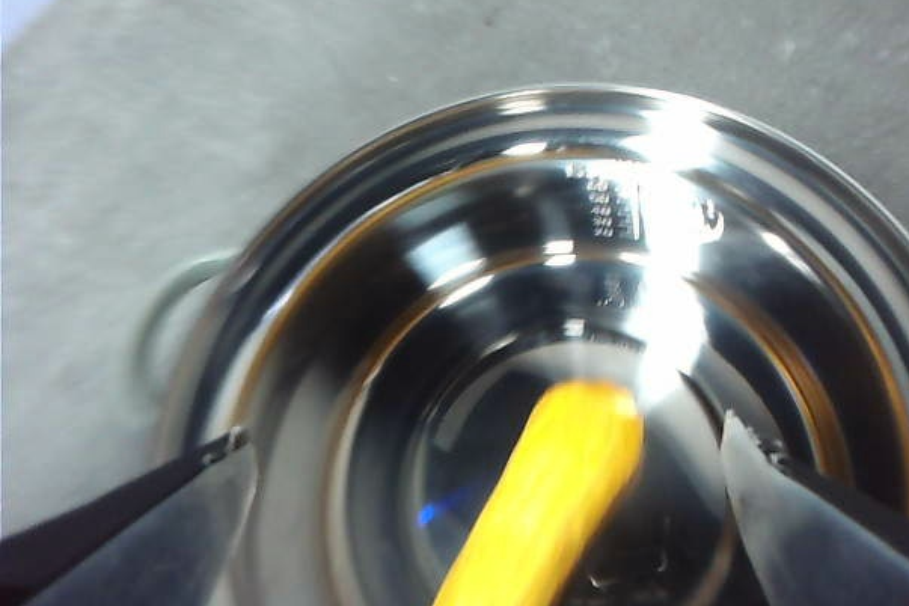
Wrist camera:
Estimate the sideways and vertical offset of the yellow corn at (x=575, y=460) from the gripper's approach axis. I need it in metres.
right 0.028 metres and down 0.057 metres

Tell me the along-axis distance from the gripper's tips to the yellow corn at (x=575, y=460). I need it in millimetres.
83 millimetres

